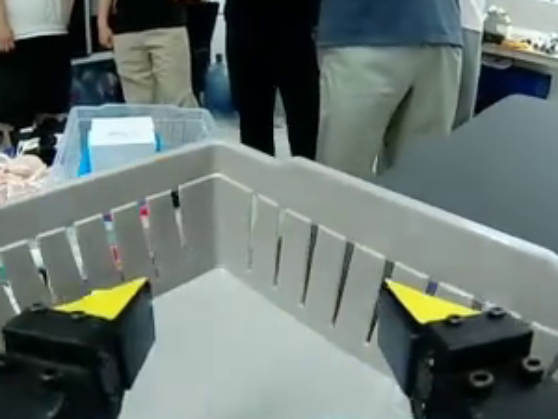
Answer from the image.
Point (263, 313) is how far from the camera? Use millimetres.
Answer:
That's 213 mm.
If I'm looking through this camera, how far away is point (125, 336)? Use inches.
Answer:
Roughly 3 in.
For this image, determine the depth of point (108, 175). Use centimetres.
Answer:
Roughly 18 cm.
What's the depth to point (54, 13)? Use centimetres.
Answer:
The camera is 150 cm from point (54, 13).
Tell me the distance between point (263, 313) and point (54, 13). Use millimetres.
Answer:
Roughly 1938 mm.
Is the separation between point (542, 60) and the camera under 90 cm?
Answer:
No
